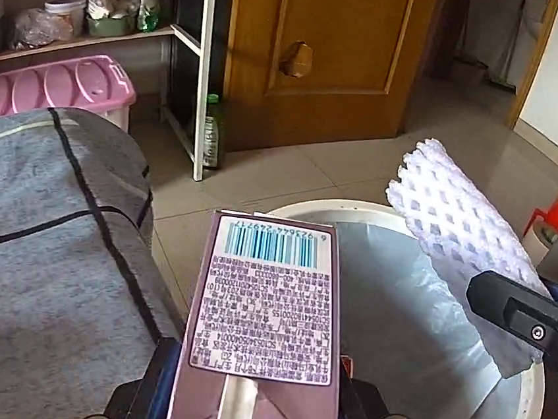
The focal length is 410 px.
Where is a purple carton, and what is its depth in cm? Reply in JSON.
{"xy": [254, 390], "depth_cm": 8.4}
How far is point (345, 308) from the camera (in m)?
0.362
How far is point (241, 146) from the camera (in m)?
1.335
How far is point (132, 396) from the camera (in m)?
0.086
